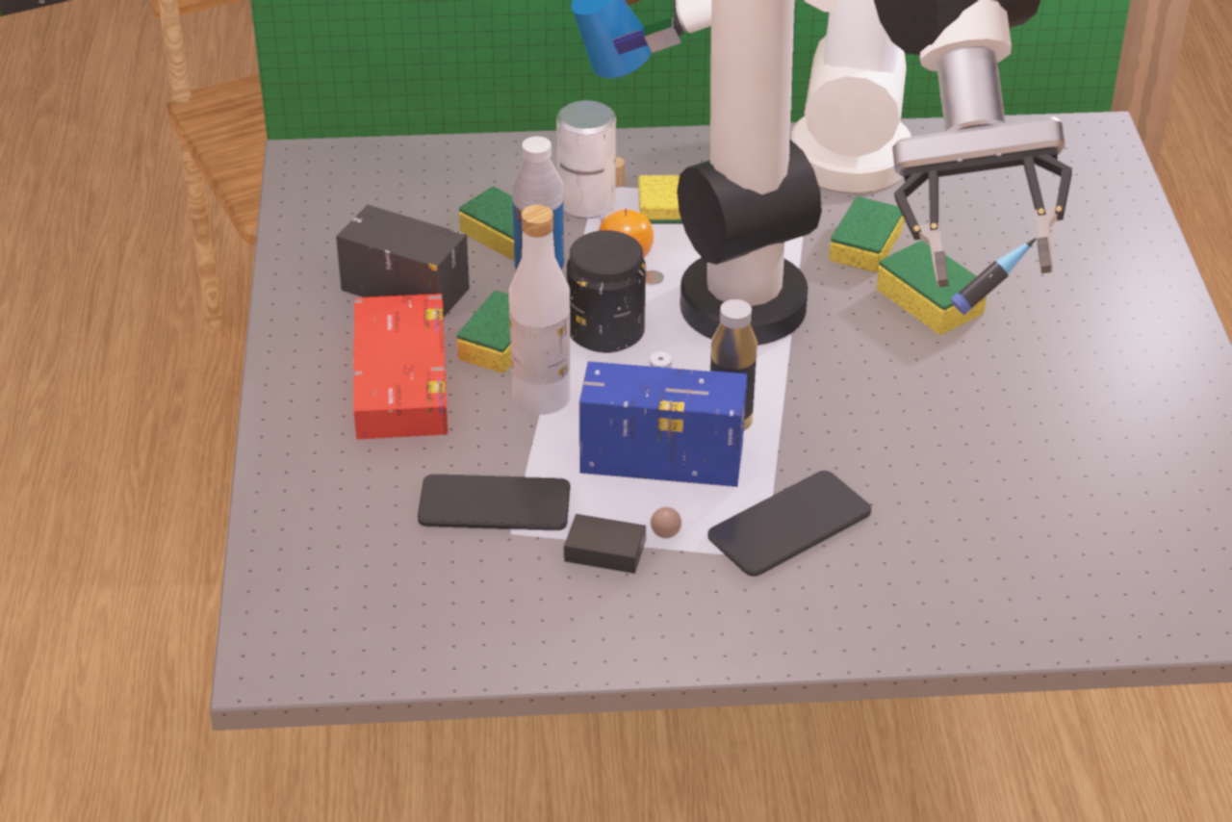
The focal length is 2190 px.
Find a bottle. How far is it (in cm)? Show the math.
Pixel: (539, 321)
Endpoints: (509, 310), (569, 309)
Size in pixels = √((569 - 509)² + (310 - 309)²) = 60 px
Real size ≈ 5.9 cm
Distance from the camera = focal length × real size / size in pixels = 2190 × 5.9 / 60 = 215.3 cm
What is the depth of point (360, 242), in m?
2.345
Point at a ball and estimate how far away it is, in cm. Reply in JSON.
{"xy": [666, 522], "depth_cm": 208.9}
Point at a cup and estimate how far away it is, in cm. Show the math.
Pixel: (603, 33)
Endpoints: (583, 42), (640, 23)
Size in pixels = √((640 - 583)² + (42 - 23)²) = 60 px
Real size ≈ 6.9 cm
Distance from the camera = focal length × real size / size in pixels = 2190 × 6.9 / 60 = 251.8 cm
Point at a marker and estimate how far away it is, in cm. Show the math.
Pixel: (988, 279)
Endpoints: (957, 307), (1036, 238)
Size in pixels = √((1036 - 957)² + (307 - 238)²) = 105 px
Real size ≈ 9.2 cm
Distance from the camera = focal length × real size / size in pixels = 2190 × 9.2 / 105 = 191.9 cm
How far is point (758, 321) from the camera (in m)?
2.310
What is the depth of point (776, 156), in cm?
221.8
